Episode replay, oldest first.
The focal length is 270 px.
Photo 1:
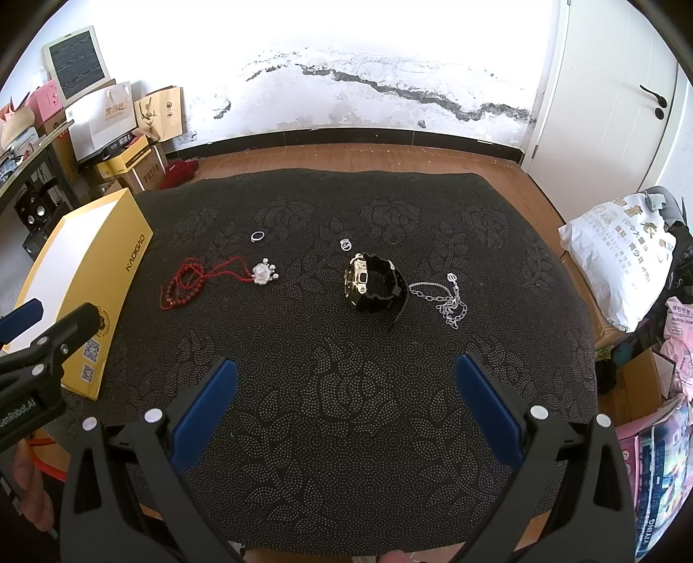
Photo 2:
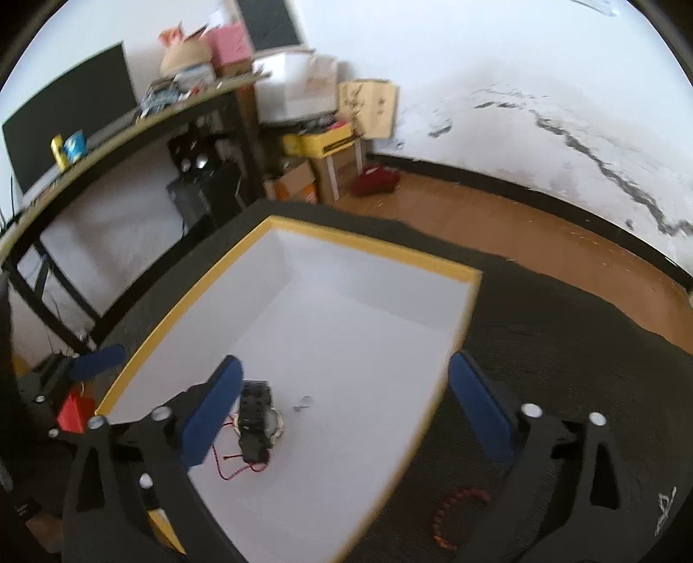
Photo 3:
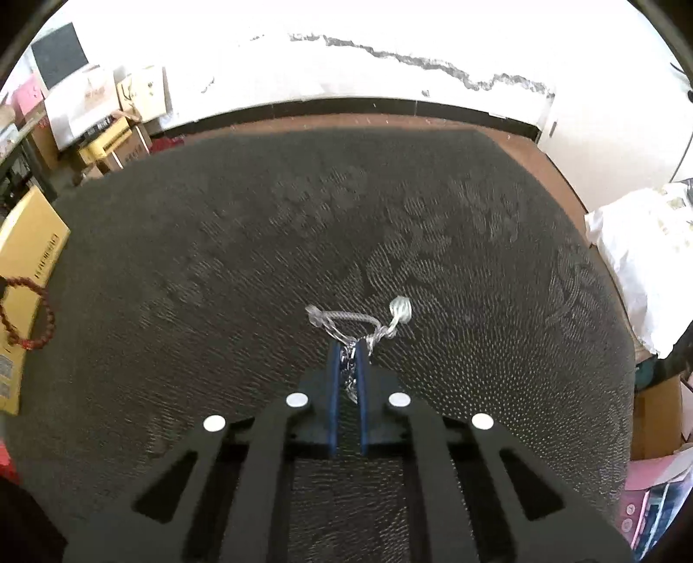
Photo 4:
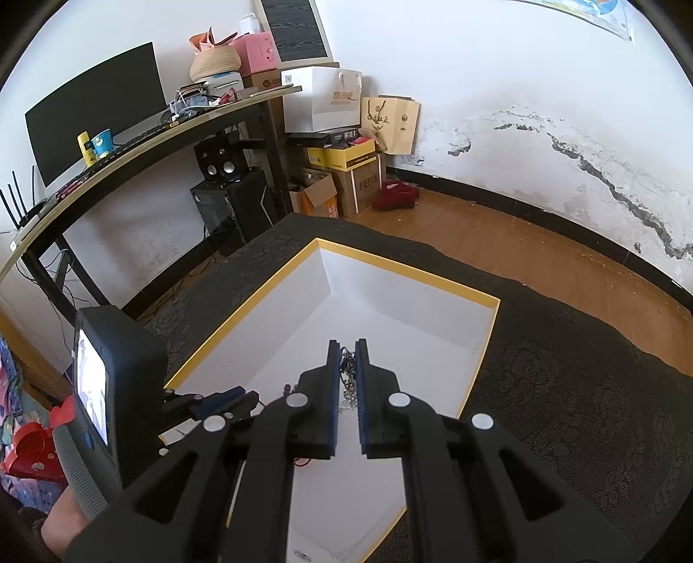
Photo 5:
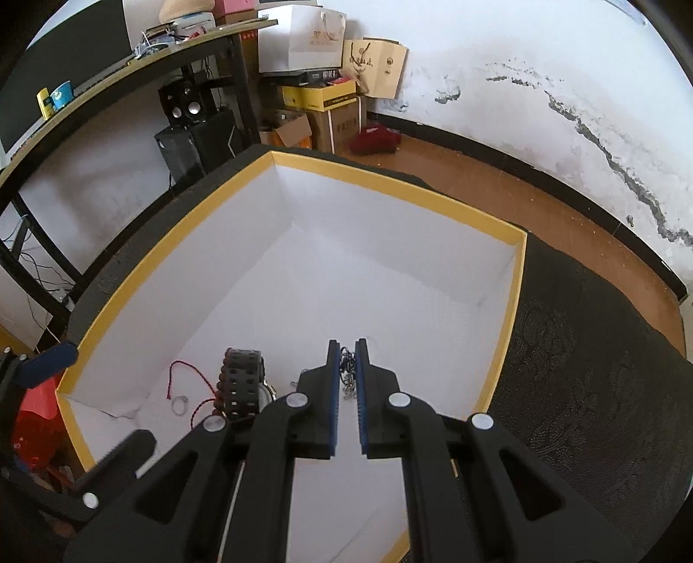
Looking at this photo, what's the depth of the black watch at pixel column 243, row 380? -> ~14.7 centimetres
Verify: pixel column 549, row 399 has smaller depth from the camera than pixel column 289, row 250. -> Yes
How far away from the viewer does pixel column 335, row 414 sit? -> ~7.6 centimetres
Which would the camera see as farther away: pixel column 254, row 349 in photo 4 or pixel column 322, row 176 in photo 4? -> Pixel column 322, row 176 in photo 4
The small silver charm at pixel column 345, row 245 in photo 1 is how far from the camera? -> ~34.7 centimetres
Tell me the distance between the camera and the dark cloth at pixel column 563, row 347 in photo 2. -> ~24.1 centimetres
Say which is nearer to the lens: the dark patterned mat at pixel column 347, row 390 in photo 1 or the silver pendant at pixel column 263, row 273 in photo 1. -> The dark patterned mat
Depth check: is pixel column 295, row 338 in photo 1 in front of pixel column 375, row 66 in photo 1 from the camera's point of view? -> Yes
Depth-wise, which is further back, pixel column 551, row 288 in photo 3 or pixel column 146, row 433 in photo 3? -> Pixel column 551, row 288 in photo 3
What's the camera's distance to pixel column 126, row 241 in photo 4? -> ~90.6 centimetres
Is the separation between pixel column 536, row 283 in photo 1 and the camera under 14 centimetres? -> No
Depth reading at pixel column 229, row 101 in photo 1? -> ~118.6 centimetres
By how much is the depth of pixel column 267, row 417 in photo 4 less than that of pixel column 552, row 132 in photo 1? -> 94.5 centimetres
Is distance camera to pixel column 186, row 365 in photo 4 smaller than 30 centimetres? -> Yes
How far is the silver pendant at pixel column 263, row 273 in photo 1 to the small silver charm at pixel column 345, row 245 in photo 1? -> ~11.2 centimetres
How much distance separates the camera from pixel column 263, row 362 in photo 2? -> ~28.9 centimetres
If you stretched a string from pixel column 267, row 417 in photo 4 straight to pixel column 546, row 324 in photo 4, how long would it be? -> ~41.4 centimetres
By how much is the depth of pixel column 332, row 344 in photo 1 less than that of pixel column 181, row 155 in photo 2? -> 54.9 centimetres
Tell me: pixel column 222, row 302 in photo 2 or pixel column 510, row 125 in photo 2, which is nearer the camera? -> Pixel column 222, row 302 in photo 2
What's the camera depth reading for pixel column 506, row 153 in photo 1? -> ~141.5 centimetres
